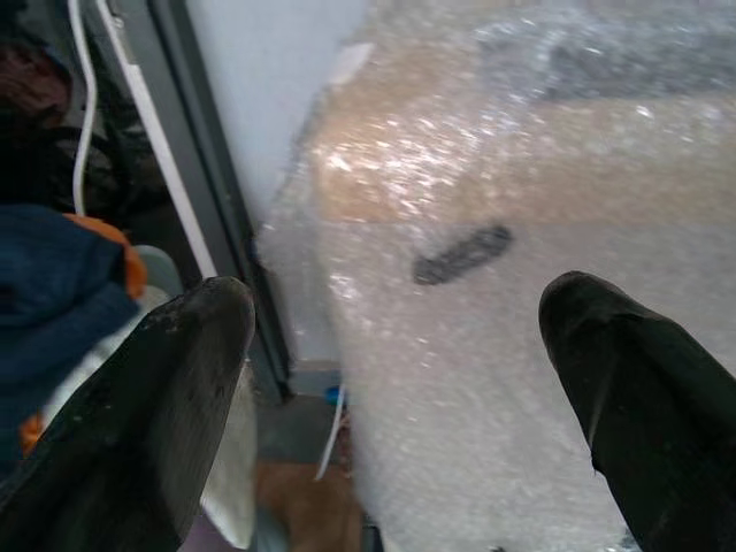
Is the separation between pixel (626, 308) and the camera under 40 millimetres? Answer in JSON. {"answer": false}
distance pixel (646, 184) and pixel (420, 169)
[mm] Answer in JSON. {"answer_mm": 101}
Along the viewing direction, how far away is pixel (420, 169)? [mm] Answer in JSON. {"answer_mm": 224}
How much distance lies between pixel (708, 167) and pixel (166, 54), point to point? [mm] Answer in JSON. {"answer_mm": 729}
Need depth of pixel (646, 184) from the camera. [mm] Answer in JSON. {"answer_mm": 207}
